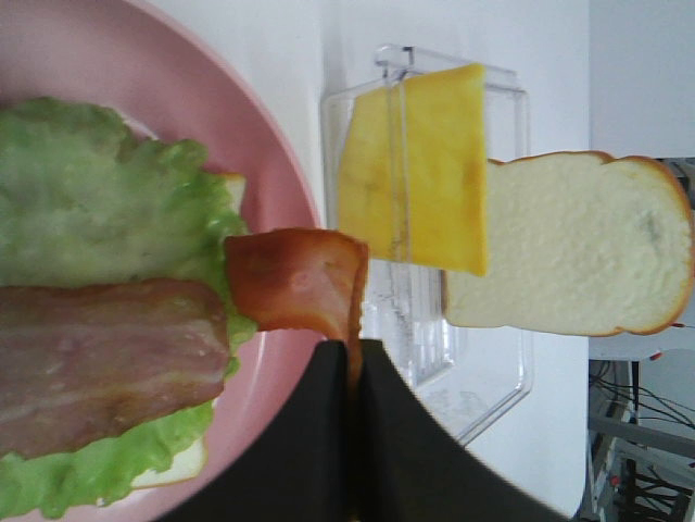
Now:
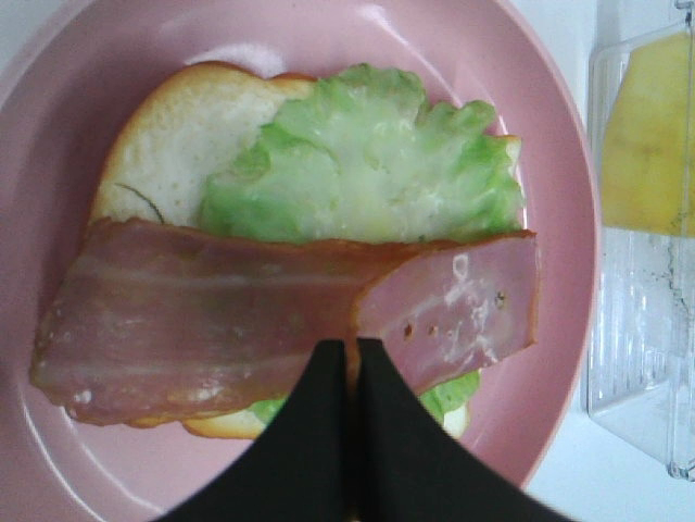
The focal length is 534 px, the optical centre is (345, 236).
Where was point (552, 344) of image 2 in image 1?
[292, 369]
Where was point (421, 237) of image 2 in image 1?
[134, 277]
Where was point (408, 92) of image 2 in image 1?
[105, 129]
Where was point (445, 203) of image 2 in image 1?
[160, 241]
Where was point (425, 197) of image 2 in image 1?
[135, 235]
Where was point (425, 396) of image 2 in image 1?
[143, 443]
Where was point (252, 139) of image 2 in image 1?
out of view
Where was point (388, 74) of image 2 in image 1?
[78, 109]
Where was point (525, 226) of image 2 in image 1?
hidden
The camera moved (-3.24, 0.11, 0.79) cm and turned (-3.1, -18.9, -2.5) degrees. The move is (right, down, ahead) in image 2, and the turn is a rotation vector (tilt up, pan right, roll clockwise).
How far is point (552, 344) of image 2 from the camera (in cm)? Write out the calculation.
Match in image 1: (292, 369)
Lens distortion: small
Without the rotation = (292, 369) rotated by (3.1, 18.9, 2.5) degrees = (465, 342)
Disparity in x = 465 - 552 = -87 px
Pixels from centre = 465 - 345 = 120 px
Depth = (focal length · move right - pixels from centre · move ahead) / disparity = (534 · (-3.24) - 120 · 0.79) / (-87) = (-1730.16 - 94.8) / (-87) = -1824.96 / (-87) = 21.0 cm
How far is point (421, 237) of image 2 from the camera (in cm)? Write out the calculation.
Match in image 1: (134, 277)
Lens distortion: small
Without the rotation = (134, 277) rotated by (3.1, 18.9, 2.5) degrees = (320, 241)
Disparity in x = 320 - 421 = -101 px
Pixels from centre = 320 - 345 = -25 px
Depth = (focal length · move right - pixels from centre · move ahead) / disparity = (534 · (-3.24) - (-25) · 0.79) / (-101) = (-1730.16 - (-19.75)) / (-101) = -1710.41 / (-101) = 16.9 cm
